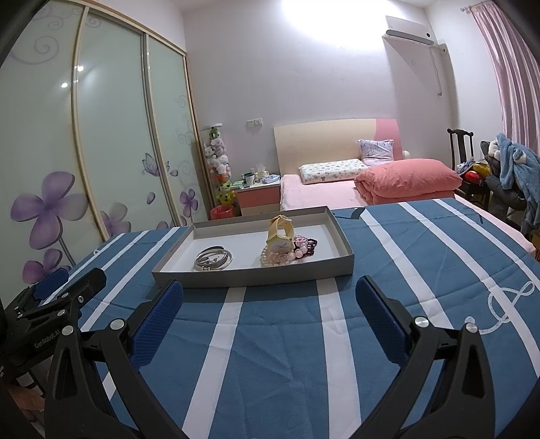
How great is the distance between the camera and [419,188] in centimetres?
102.0

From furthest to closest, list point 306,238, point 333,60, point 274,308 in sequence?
point 333,60 > point 306,238 > point 274,308

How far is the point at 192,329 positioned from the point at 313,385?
0.547ft

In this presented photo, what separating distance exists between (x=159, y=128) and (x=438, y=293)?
77.48 inches

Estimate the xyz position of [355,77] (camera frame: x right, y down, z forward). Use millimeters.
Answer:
(990, -1632, 1850)

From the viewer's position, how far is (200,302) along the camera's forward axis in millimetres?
282

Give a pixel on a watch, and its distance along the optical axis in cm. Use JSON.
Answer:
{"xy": [280, 238], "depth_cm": 33.1}

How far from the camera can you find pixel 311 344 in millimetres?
193

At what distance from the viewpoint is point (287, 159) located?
223.5 cm

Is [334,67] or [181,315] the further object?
[334,67]

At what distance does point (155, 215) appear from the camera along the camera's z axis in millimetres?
1452

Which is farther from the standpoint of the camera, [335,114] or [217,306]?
[335,114]

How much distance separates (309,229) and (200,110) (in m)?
2.33

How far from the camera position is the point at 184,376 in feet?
0.54

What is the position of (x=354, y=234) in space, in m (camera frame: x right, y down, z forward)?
(0.170, 0.030, 0.391)

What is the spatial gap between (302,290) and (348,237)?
16.2 cm

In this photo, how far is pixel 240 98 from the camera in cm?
206.9

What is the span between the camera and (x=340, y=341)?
0.19m
